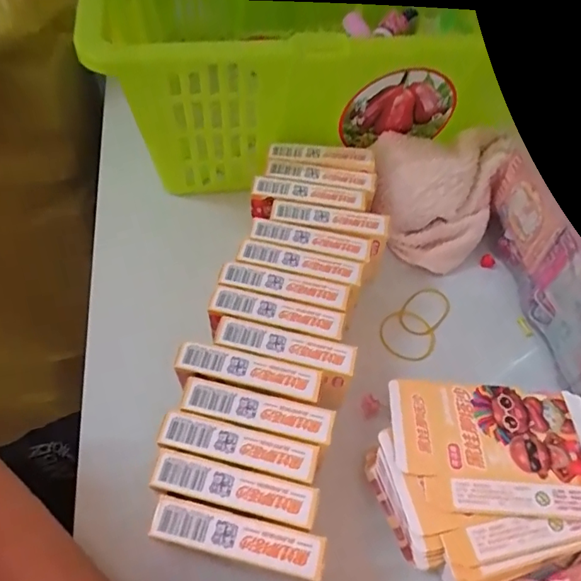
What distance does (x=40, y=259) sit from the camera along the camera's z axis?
64.5 cm

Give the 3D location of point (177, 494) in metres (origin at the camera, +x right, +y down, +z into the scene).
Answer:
(-0.060, 0.108, 0.263)

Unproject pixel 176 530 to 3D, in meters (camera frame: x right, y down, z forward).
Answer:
(-0.058, 0.122, 0.254)

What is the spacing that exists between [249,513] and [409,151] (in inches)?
11.77

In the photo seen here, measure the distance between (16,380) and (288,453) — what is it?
0.624m

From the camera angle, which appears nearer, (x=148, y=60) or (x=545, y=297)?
(x=148, y=60)

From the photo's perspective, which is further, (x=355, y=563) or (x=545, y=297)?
(x=545, y=297)

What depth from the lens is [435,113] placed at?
416 millimetres

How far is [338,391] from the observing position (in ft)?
1.095

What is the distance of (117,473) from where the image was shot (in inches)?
13.44

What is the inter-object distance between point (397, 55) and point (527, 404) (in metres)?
0.300

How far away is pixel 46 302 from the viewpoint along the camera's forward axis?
694 millimetres

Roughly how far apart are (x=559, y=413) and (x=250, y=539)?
0.215 meters

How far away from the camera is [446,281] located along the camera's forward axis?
0.432m

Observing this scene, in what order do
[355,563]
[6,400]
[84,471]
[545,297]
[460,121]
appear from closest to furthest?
[355,563] < [84,471] < [545,297] < [460,121] < [6,400]

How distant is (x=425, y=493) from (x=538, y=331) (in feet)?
0.602

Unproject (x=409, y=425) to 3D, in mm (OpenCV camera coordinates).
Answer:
(75, 85, 312)

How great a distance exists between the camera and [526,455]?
30.6 cm

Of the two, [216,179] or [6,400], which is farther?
[6,400]

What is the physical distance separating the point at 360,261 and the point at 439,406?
11.1 centimetres

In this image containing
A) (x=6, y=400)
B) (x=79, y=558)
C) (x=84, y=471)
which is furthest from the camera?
(x=6, y=400)

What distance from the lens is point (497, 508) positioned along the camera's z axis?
0.288m

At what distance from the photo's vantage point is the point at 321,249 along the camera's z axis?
13.99 inches
